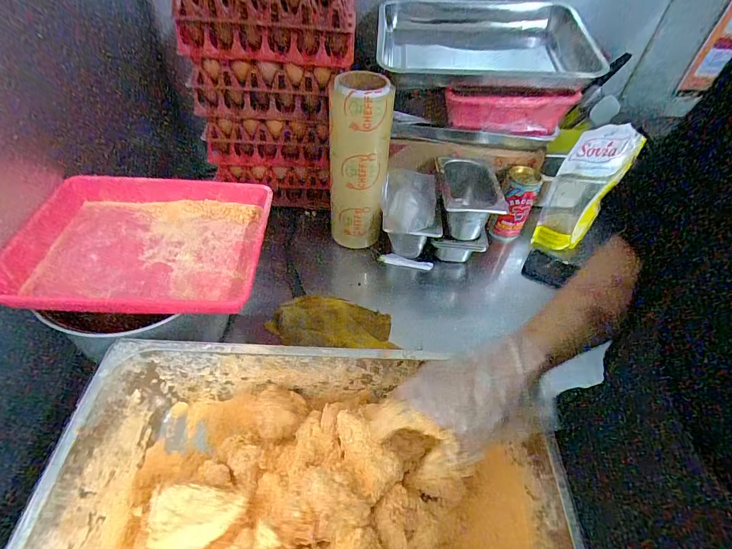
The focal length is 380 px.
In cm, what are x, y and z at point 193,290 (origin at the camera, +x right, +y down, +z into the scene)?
(-23.1, 2.2, 50.4)

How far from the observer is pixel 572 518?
14.78 inches

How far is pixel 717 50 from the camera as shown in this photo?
82.7cm

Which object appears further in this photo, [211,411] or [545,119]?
[545,119]

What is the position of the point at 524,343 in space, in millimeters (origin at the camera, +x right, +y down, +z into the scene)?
(161, 71, 384)

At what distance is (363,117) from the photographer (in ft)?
1.92

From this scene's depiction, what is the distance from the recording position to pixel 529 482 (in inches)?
17.35

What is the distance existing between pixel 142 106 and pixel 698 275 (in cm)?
86.2

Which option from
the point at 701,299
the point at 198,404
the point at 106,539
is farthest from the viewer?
the point at 198,404

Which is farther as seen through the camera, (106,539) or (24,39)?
(24,39)

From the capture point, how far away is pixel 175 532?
1.258ft

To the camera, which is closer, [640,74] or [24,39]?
[24,39]

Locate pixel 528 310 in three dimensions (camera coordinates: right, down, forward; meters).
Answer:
(0.369, 0.081, 0.852)

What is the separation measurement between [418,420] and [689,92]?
1038mm

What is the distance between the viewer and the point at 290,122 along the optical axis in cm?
70.4

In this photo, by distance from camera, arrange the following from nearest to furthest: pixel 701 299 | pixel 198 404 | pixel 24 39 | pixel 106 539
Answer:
pixel 701 299 < pixel 106 539 < pixel 198 404 < pixel 24 39

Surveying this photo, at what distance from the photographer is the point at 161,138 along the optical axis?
2.410 feet

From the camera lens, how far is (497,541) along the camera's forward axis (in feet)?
1.49

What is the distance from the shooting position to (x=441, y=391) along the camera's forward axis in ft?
1.25

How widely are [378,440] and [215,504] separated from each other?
0.612 ft

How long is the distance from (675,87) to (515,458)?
0.95 meters

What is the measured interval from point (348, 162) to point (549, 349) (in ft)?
1.43

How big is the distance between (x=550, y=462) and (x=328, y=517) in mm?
243
